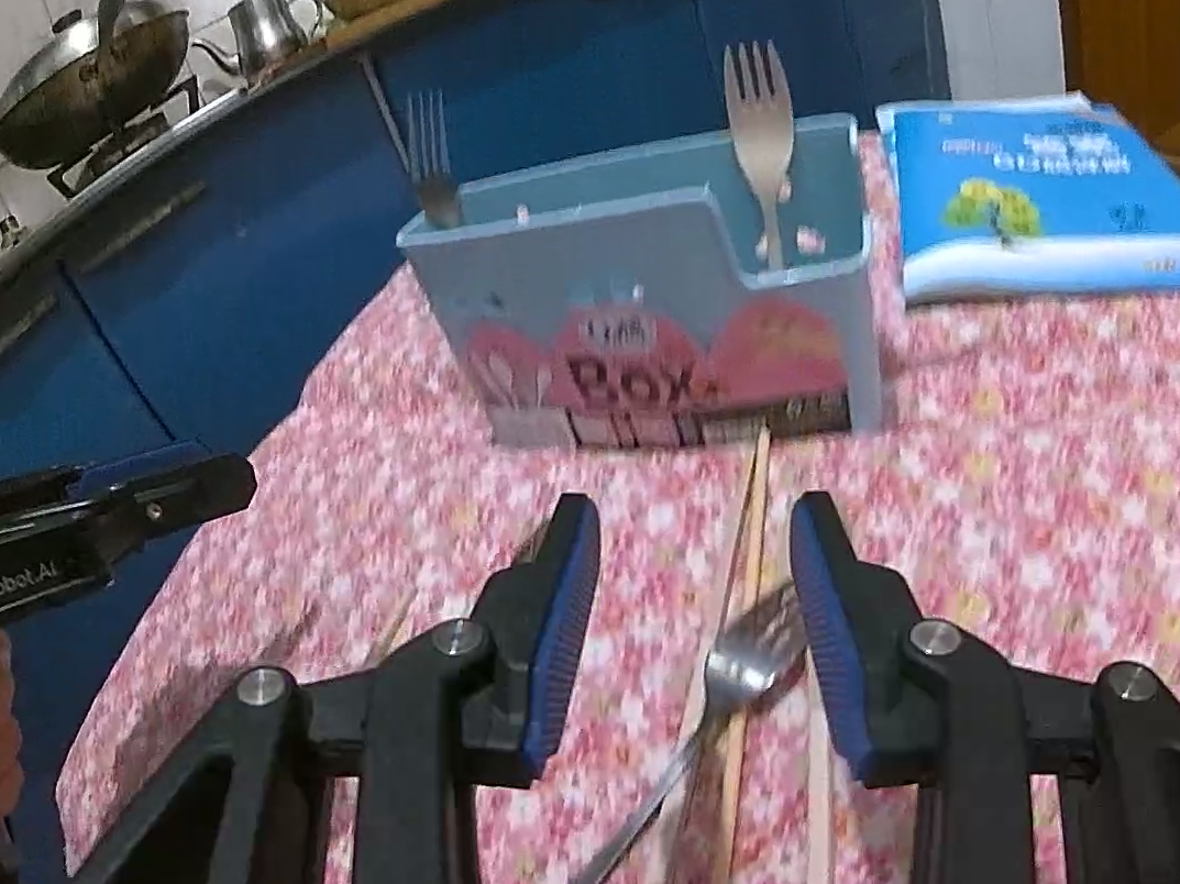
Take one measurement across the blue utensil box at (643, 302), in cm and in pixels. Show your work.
True size ~ 13.0 cm
Edges: (622, 150), (663, 448)
Size in the image = sqrt((663 - 622)**2 + (448 - 150)**2) = 301 px
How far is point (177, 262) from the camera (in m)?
0.517
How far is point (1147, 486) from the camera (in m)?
0.198
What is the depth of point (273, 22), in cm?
81.4
